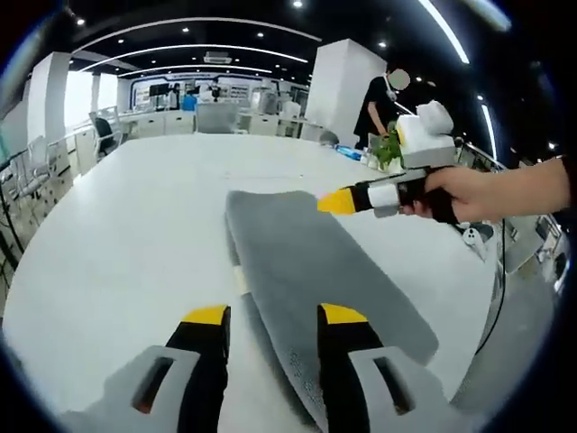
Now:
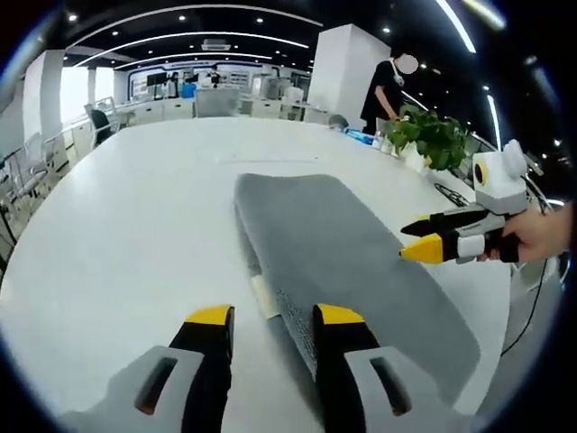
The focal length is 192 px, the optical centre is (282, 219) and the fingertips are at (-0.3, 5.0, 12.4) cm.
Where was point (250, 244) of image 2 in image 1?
[236, 254]
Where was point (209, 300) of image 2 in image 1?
[202, 301]
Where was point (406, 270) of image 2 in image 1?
[370, 275]
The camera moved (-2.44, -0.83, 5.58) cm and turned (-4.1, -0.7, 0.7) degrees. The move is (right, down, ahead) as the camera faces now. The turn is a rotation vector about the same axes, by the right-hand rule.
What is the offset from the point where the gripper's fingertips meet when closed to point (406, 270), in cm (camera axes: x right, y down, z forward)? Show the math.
Same point in image 1: (370, 275)
Lens distortion: too large to triangulate
Estimated depth: about 16.3 cm
Right of the camera: about 12.9 cm
Down from the camera: about 5.3 cm
Offset = (right, down, depth) - fingertips = (12.9, 5.3, 16.3) - (-0.3, 5.0, 12.4) = (13.2, 0.3, 3.9) cm
If I closed now, would that point be between the fingertips? no
